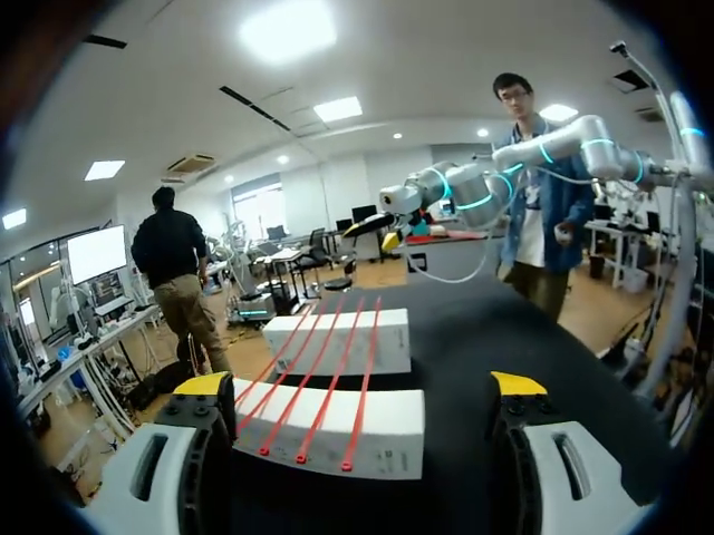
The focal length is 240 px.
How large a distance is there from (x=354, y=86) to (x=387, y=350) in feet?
9.632

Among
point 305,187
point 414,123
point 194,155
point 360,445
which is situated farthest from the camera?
point 305,187

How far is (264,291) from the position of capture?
9.214 feet

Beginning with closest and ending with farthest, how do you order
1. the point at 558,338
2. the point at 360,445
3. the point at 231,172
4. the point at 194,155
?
the point at 360,445 < the point at 558,338 < the point at 194,155 < the point at 231,172

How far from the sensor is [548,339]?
391 mm

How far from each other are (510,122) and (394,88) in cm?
268.7

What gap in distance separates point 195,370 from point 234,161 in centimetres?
394.0

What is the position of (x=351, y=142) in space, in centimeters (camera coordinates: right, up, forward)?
(-19.8, 257.2, 403.3)

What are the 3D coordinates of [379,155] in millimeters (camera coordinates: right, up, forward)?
(386, 2645, 4718)

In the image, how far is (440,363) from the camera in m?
0.422

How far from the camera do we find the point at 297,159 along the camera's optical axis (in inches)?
176.20

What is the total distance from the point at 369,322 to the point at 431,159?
5.245 m

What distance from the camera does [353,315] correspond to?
445 mm

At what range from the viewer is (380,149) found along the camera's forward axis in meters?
4.682

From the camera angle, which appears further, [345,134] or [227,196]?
[227,196]

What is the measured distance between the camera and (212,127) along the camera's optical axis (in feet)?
6.966

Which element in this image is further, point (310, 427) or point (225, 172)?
point (225, 172)

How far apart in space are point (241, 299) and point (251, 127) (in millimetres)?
2370

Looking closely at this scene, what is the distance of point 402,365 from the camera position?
1.351 feet

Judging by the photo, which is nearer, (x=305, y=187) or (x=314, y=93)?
(x=314, y=93)

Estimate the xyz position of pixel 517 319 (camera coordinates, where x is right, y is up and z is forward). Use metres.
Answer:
(0.398, -0.113, 0.507)

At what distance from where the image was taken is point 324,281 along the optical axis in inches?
162.06

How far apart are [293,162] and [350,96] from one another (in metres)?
2.595
